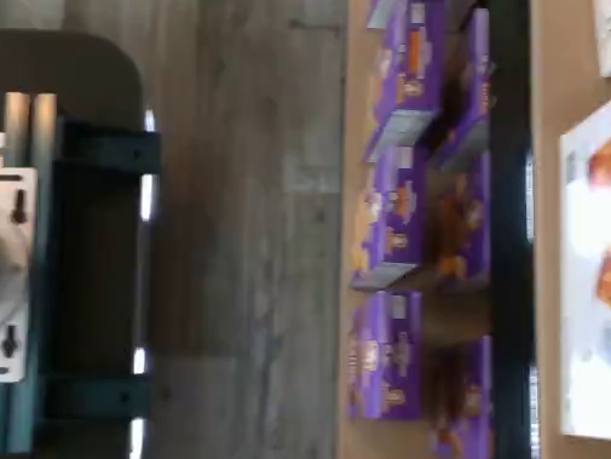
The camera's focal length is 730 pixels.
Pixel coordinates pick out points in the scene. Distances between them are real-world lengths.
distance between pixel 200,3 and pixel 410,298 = 0.634 m
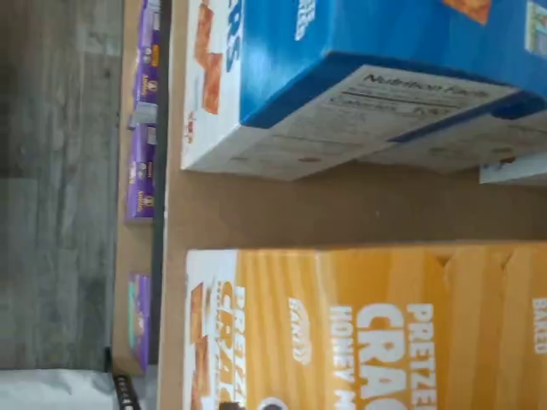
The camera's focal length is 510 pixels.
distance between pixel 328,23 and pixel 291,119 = 0.060 m
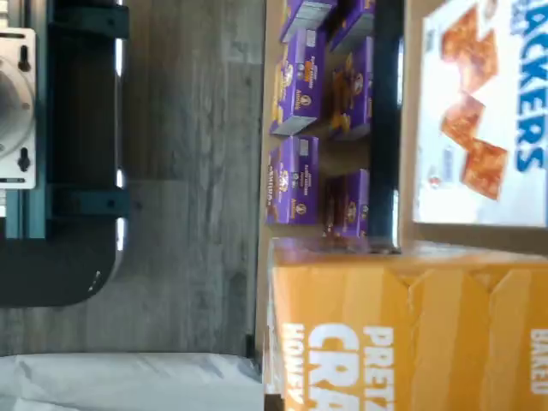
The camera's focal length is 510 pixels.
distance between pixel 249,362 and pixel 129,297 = 0.271 m
